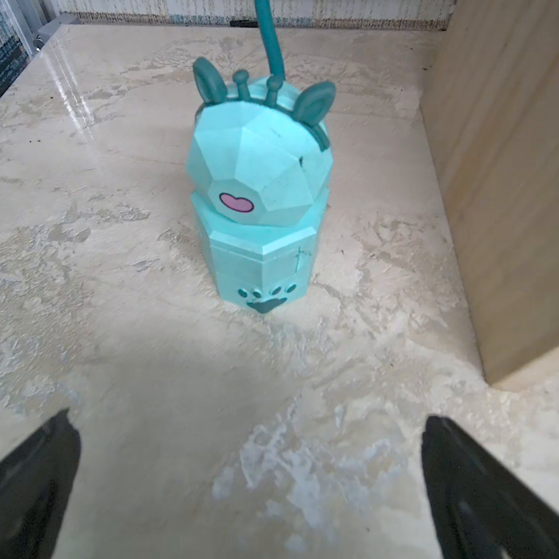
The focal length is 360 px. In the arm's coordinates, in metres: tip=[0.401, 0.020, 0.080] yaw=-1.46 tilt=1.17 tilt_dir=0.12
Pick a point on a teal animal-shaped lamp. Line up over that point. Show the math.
Teal animal-shaped lamp: at (260, 160)
Spot straight below the gripper: (257, 473)
Gap right in the image ≈ 0.003 m
Gap up in the image ≈ 0.075 m
Image right, in the arm's axes = (cos(yaw), sin(yaw)) = (cos(-1.46), sin(-1.46)) = (0.111, -0.994)
Image up, in the arm's axes = (-sin(yaw), cos(yaw)) = (0.994, 0.111)
Move = gap right × image right + gap up × image up = 0.003 × (0.111, -0.994) + 0.075 × (0.994, 0.111) = (0.075, 0.005) m
New position = tip + move = (0.401, 0.020) + (0.075, 0.005) = (0.476, 0.025) m
Distance to move = √(0.075² + 0.005²) = 0.075 m
Lined up already (within 0.02 m)? 0.075 ≥ 0.02, so no
